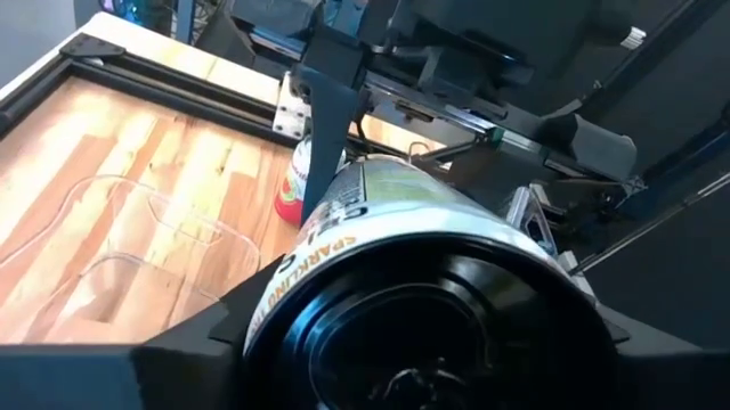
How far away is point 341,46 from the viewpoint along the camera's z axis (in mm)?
152

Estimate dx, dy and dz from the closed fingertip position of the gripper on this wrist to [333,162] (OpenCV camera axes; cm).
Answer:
(-2.5, -3.9, 5.2)

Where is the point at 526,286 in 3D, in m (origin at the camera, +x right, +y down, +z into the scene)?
(0.028, 0.014, 0.064)

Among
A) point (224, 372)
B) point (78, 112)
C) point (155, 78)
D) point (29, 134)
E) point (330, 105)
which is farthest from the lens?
point (155, 78)

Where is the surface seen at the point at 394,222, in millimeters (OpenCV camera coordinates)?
(4, 2, 62)

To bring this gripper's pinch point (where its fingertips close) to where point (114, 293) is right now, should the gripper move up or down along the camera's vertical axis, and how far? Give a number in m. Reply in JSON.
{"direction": "down", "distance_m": 0.066}

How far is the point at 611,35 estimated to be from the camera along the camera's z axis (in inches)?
4.24

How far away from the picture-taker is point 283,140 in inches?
23.70

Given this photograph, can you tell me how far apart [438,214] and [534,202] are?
66.6cm

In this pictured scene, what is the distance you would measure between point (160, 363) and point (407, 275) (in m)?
0.038

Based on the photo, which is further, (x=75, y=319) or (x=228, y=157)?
(x=228, y=157)

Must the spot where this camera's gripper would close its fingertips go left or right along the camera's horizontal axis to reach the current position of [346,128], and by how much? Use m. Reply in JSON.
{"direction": "left", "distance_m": 0.019}

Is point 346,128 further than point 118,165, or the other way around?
point 118,165

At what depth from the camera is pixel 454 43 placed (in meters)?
0.144

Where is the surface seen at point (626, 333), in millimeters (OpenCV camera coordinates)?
(44, 21, 62)

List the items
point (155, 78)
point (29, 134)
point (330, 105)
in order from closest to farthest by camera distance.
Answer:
1. point (330, 105)
2. point (29, 134)
3. point (155, 78)

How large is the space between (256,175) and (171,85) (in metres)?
0.203

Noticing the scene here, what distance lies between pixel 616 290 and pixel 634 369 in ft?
8.359

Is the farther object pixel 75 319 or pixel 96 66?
pixel 96 66

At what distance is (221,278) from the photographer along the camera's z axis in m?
0.422

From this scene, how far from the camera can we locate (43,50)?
162.6cm

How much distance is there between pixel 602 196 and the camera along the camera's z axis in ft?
2.557

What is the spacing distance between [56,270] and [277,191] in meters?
0.267

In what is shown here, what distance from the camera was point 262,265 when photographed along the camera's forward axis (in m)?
0.456

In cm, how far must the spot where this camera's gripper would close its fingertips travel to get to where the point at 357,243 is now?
5.3

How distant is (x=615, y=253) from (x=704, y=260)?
0.437 m

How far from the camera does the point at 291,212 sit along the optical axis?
499mm
